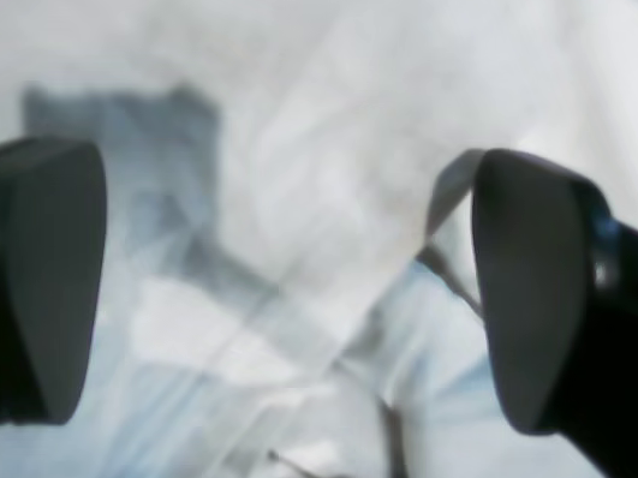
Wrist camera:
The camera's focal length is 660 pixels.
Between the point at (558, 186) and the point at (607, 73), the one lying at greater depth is the point at (607, 73).
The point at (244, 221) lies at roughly fifteen centimetres from the camera.
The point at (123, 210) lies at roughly fifteen centimetres from the camera.
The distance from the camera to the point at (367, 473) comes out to seventeen centimetres.
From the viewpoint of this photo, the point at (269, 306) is fifteen centimetres away.
